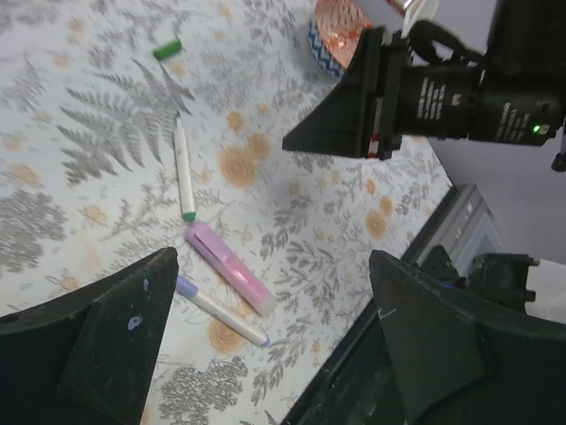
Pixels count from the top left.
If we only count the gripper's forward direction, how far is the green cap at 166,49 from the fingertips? 0.277 m.
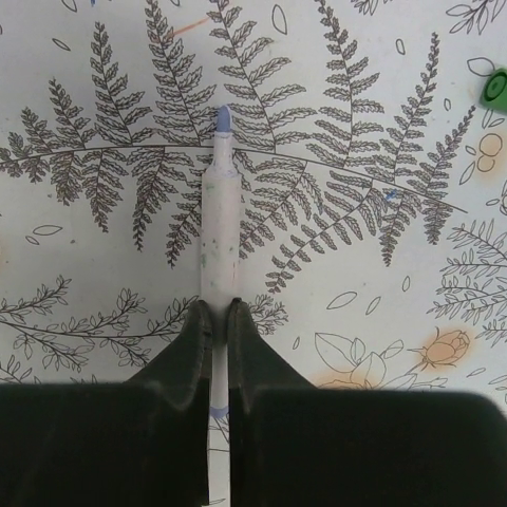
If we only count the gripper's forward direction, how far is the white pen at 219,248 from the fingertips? 0.011 m.
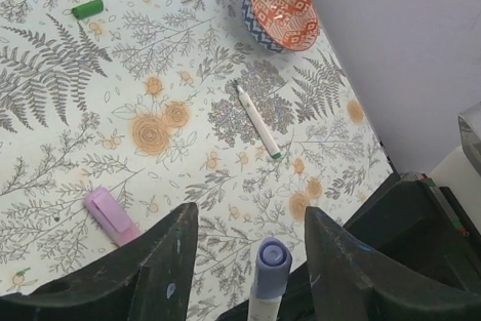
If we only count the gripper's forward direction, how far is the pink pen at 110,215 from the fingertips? 0.113 m.
